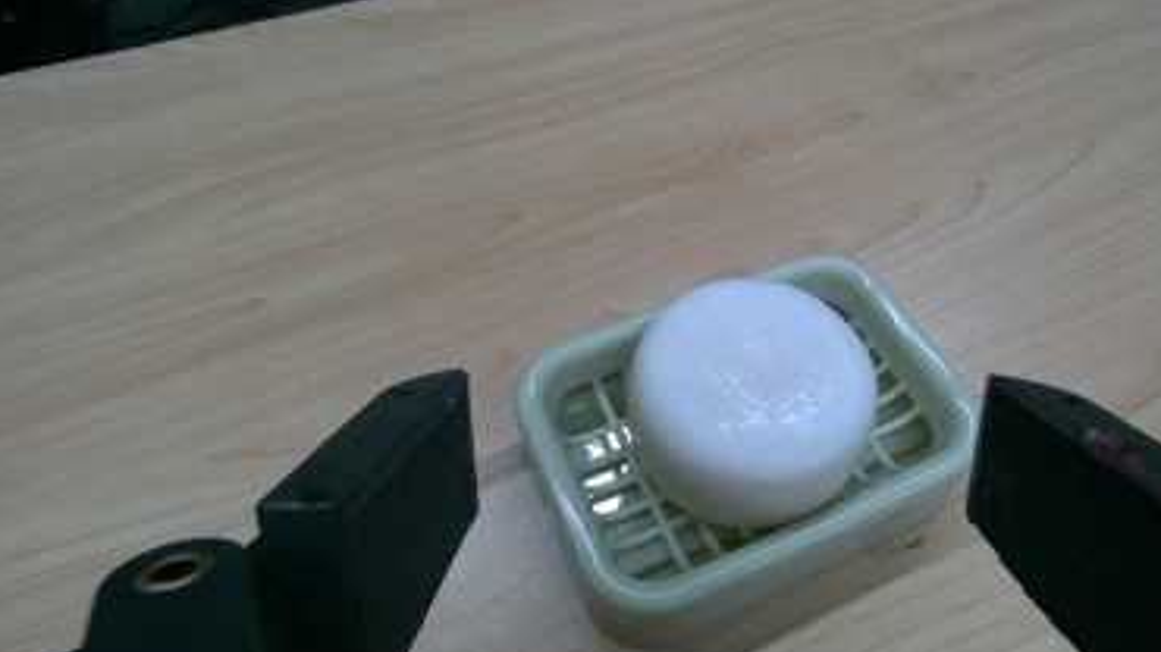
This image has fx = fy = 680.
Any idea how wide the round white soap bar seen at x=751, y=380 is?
6 cm
